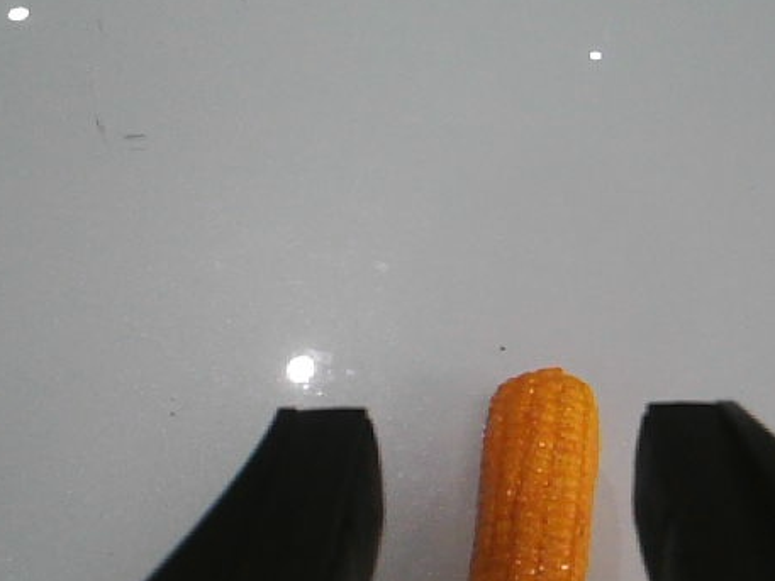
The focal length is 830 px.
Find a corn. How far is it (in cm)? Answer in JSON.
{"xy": [540, 448], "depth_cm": 30.0}
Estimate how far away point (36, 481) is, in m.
0.326
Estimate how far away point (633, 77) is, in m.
0.505
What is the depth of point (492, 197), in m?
0.435
